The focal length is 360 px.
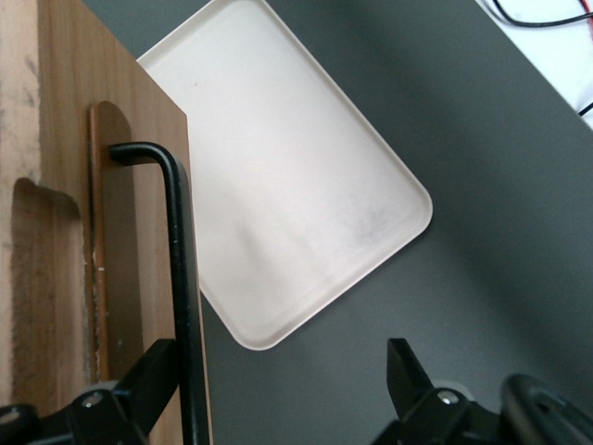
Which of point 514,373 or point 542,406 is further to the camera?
point 514,373

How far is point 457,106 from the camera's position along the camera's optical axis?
0.419 m

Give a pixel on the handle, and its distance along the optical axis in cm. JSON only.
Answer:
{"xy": [181, 278], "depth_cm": 14.6}

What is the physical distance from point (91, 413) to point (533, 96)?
49.6 centimetres

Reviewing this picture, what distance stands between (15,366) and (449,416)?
0.426 ft

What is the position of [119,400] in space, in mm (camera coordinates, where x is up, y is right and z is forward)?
(-52, -53, 104)

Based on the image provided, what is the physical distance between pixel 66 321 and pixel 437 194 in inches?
14.88

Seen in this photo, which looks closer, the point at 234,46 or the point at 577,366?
the point at 577,366

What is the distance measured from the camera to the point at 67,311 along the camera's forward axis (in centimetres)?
13.3

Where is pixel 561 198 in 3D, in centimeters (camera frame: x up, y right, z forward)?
(2.7, 29.2, 39.7)

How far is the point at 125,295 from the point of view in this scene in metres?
0.155

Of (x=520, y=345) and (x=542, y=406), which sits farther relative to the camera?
(x=520, y=345)

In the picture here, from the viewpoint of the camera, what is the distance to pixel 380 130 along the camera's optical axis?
42.5 centimetres

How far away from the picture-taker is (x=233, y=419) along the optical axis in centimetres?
40.6

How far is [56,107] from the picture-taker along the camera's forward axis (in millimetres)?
136

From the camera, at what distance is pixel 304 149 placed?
1.416 feet

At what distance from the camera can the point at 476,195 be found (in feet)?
1.333

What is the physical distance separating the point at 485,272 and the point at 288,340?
0.769 feet
